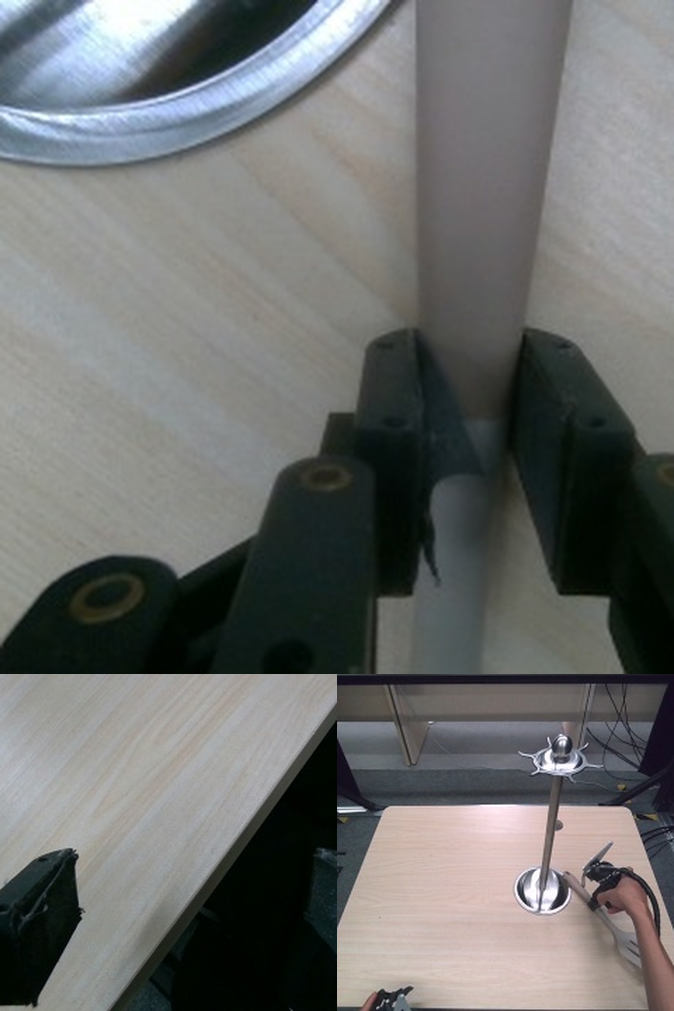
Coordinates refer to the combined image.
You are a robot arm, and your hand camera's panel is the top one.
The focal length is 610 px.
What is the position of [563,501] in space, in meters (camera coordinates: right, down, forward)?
(0.028, 0.020, 0.073)

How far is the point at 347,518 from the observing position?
63mm

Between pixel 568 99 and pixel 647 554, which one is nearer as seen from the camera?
pixel 647 554

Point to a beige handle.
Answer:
[490,169]

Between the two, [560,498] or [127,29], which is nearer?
[560,498]

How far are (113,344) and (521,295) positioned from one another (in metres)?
0.084

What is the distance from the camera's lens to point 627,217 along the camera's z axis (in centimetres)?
10.8

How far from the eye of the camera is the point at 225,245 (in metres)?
0.123

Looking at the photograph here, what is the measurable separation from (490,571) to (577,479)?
0.046m

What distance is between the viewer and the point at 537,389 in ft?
0.271

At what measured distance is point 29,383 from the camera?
13.5cm

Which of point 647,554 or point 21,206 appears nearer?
point 647,554

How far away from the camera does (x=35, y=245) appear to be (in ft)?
0.425

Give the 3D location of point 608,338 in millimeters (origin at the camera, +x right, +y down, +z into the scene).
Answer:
(52, 0, 112)

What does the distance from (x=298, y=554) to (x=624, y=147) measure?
92mm

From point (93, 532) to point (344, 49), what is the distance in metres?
0.112

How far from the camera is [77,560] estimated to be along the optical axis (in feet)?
0.460

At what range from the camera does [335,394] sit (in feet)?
0.405
